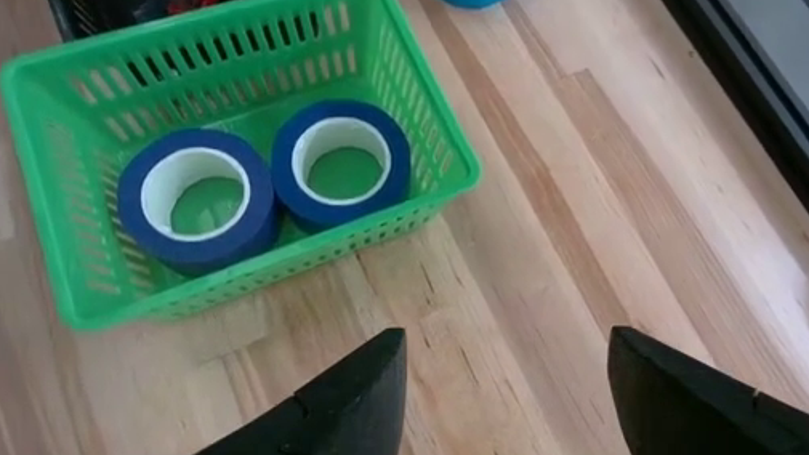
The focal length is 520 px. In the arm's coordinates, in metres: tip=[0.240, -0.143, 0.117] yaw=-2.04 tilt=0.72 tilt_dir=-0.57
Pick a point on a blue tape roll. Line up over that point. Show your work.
Blue tape roll: at (194, 154)
Spot straight below the gripper: (461, 402)
Gap right in the image ≈ -0.120 m
Gap up in the image ≈ 0.099 m
Image right, in the arm's axes = (cos(yaw), sin(yaw)) = (cos(-2.04), sin(-2.04)) = (-0.452, -0.892)
Image up, in the arm's axes = (-sin(yaw), cos(yaw)) = (0.892, -0.452)
Move = gap right * image right + gap up * image up = -0.120 * (-0.452, -0.892) + 0.099 * (0.892, -0.452) = (0.143, 0.062) m
Target = tip + move = (0.240, -0.143) + (0.143, 0.062) = (0.383, -0.081) m
Length of the move = sqrt(0.143^2 + 0.062^2) = 0.156 m
Lined up before the move (within 0.02 m)? 0.156 >= 0.02, so no
